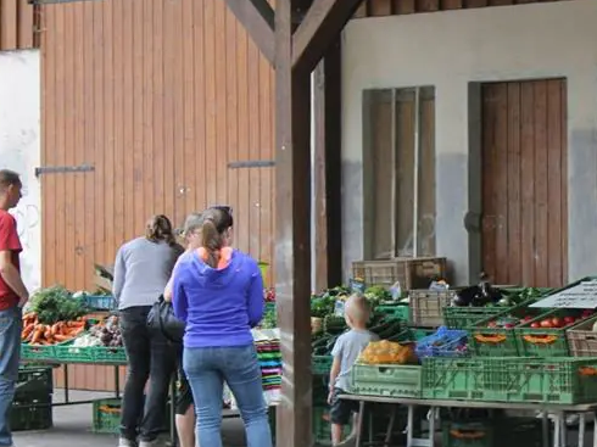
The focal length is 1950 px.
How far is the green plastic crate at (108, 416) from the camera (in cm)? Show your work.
Endpoints: (106, 398), (106, 433)
True size ≈ 29.0 cm
Size in the image = 433 - 398 = 35 px
Depth = focal length * true size / size in the image = 1950 * 29.0 / 35 = 1615.7 cm
